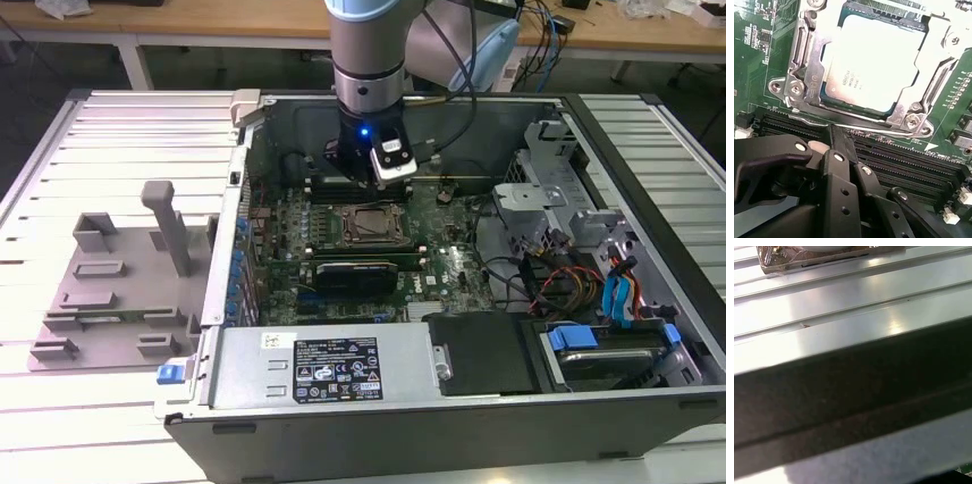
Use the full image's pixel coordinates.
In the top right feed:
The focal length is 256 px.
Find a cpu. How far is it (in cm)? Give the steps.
Position in the image: (880, 61)
Opposite edges: (861, 106), (886, 23)
Span in pixels = √((886 - 861)² + (106 - 23)²) = 87 px
True span ≈ 4.4 cm
Depth = focal length · true span / span in pixels = 256 · 4.4 / 87 = 12.9 cm
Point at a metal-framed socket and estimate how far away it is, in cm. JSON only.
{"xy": [806, 77], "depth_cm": 14.1}
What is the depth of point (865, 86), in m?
0.139
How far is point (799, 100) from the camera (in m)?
0.152
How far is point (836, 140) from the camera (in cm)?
13.5
